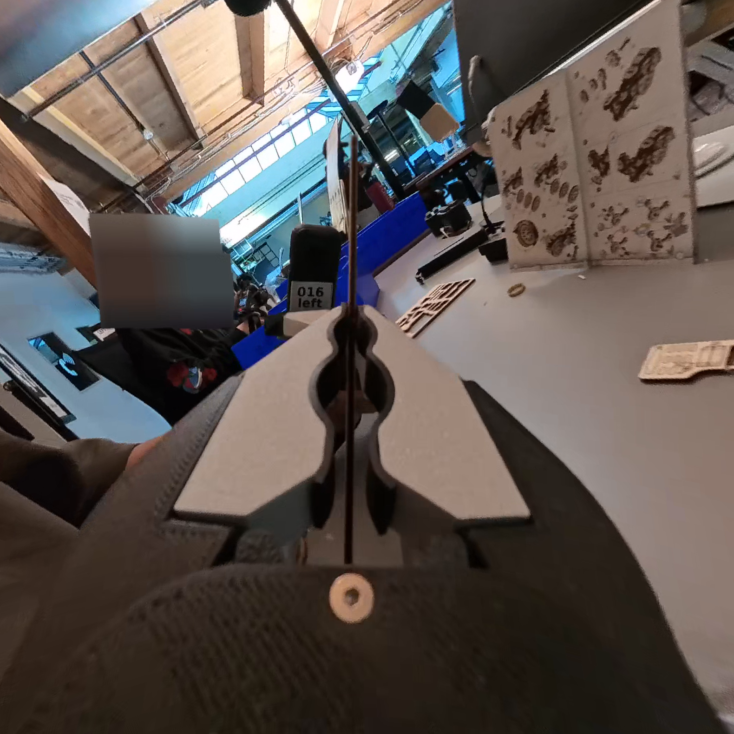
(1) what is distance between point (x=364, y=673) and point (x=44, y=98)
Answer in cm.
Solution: approximately 483.0 centimetres
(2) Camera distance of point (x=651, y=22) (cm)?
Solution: approximately 22.5 centimetres
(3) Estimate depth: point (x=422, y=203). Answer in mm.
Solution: approximately 1034 millimetres
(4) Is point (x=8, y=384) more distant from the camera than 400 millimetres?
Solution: yes
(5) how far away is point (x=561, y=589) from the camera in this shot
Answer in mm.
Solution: approximately 58 millimetres
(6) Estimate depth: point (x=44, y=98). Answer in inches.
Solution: approximately 120.2 inches
